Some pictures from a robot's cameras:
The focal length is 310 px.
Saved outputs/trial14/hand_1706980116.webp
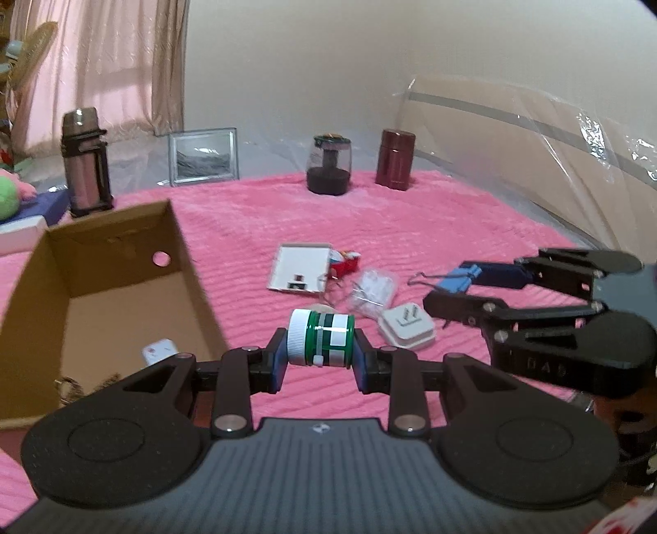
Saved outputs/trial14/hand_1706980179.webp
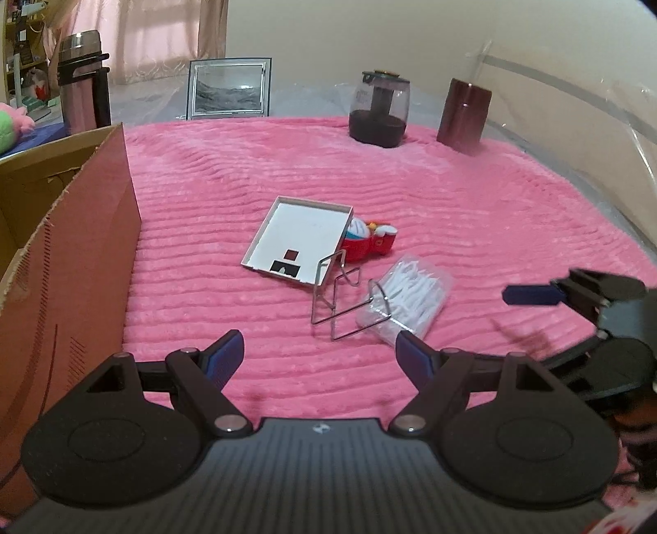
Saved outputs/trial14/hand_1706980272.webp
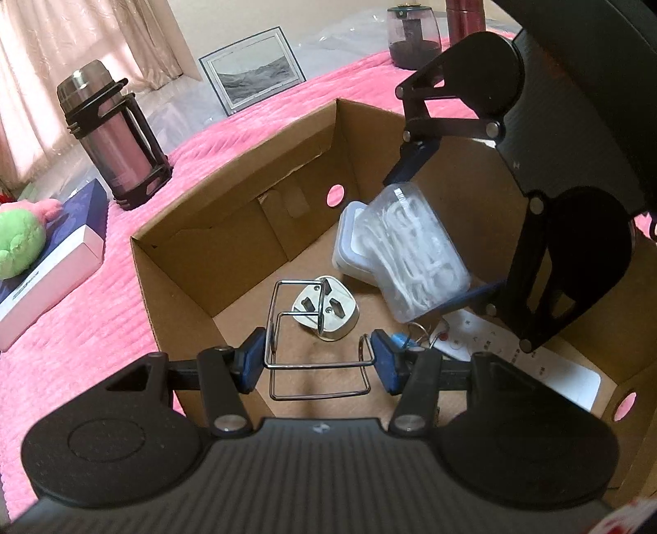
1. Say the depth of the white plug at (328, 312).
9.6 in
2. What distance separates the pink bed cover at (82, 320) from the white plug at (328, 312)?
14.6 in
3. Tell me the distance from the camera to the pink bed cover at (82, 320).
13.4 in
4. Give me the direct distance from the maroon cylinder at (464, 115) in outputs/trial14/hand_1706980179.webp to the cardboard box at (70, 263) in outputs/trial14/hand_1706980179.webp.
30.9 in
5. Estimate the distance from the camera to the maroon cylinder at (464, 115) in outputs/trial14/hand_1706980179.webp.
24.9 in
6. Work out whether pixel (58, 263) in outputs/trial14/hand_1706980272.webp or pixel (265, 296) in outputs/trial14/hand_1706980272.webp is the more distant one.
Pixel (58, 263) in outputs/trial14/hand_1706980272.webp
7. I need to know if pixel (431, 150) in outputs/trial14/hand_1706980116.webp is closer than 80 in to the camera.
Yes
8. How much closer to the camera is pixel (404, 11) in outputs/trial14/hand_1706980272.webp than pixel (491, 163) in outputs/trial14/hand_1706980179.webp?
6.2 in
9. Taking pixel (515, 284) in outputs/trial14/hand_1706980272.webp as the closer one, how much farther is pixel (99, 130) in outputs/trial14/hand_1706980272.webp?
9.7 in
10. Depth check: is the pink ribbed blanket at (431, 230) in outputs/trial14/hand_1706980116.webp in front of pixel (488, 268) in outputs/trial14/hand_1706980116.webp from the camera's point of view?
No
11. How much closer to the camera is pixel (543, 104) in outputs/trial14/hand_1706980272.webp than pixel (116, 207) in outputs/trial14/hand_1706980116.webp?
23.1 in
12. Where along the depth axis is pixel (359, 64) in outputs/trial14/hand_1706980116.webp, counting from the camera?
57.3 in
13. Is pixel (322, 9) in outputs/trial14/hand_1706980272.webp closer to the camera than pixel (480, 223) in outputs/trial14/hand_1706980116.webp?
No
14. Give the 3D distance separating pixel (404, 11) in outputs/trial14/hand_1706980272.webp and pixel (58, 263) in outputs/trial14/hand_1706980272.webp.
32.6 in
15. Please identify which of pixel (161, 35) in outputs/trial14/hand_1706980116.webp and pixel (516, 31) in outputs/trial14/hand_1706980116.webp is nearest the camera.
Pixel (516, 31) in outputs/trial14/hand_1706980116.webp
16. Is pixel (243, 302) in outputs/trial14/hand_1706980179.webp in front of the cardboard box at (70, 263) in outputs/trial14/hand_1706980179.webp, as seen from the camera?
No
